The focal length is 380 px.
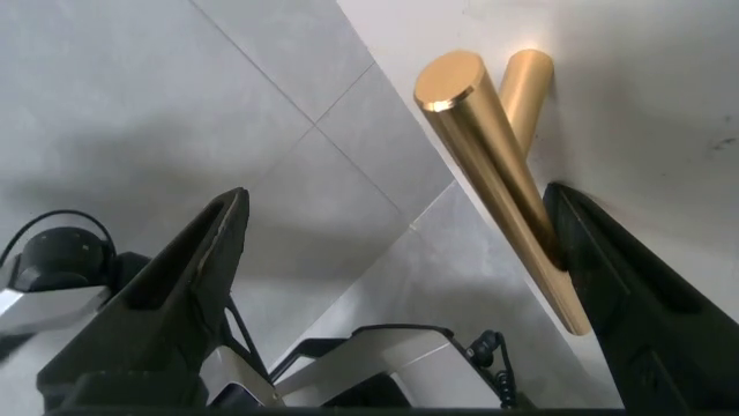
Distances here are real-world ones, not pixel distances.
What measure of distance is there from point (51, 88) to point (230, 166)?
0.246 metres

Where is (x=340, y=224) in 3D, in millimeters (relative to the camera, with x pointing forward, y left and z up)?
(817, 63, -41)

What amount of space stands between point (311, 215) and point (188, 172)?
0.246 m

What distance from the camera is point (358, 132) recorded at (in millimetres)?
695

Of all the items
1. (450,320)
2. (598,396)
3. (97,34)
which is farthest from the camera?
(450,320)

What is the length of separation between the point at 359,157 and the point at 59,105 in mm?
456

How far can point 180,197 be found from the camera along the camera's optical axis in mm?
631

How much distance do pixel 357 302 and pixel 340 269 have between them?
0.341ft

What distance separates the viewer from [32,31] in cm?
43.3

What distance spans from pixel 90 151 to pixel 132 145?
5.4cm

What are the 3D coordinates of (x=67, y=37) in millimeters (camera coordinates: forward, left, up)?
(448, 360, 201)

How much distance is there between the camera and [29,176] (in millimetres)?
521

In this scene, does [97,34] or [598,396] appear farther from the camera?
[598,396]

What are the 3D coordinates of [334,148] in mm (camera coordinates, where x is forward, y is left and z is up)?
(694, 64, 105)

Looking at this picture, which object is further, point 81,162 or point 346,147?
point 346,147

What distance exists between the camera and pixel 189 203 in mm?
645

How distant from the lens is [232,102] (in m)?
0.571

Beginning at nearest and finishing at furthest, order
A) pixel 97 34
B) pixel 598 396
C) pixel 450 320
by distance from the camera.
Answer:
1. pixel 97 34
2. pixel 598 396
3. pixel 450 320

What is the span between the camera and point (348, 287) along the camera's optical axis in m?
0.951

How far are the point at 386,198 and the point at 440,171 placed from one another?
0.449 feet

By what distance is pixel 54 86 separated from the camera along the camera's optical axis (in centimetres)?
47.1

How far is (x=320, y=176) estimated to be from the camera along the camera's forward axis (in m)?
0.719
